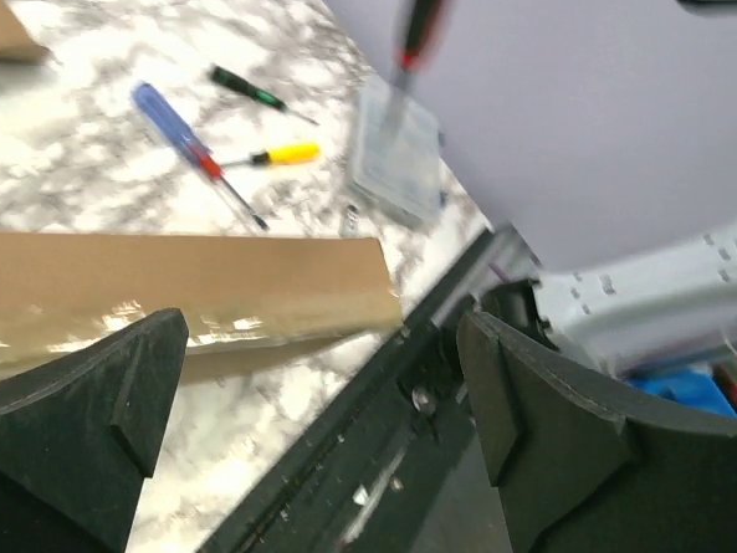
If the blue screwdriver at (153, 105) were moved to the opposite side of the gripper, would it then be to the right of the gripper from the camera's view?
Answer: yes
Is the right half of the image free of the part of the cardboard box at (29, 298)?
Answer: yes
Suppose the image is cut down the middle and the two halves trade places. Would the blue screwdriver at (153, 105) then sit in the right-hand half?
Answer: yes
